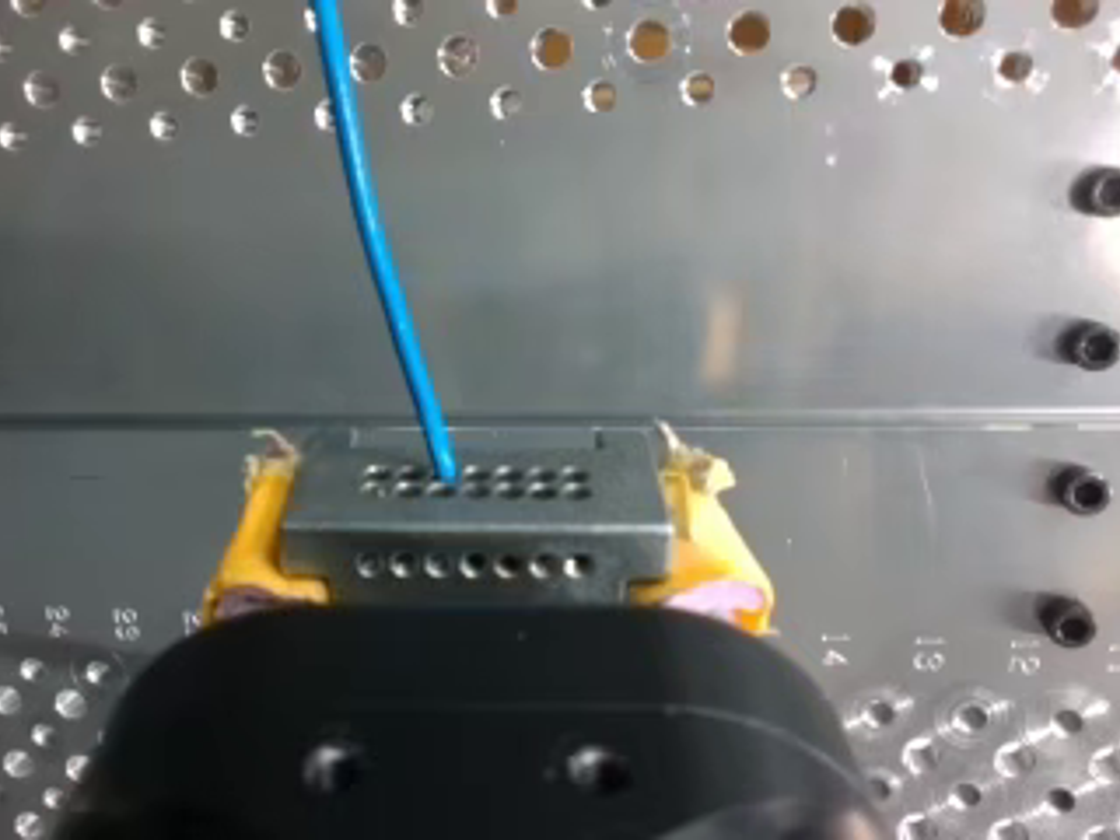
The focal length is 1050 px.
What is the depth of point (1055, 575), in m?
0.227
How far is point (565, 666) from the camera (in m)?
0.084
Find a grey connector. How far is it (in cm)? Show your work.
Position in the image: (470, 502)
Edge pixels: (288, 512), (666, 512)
Size in the image = 666 - 288 = 378 px
Actual size ≈ 4.4 cm
Depth = focal length · actual size / size in the image = 1050 · 4.4 / 378 = 12.2 cm
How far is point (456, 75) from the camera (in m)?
0.226
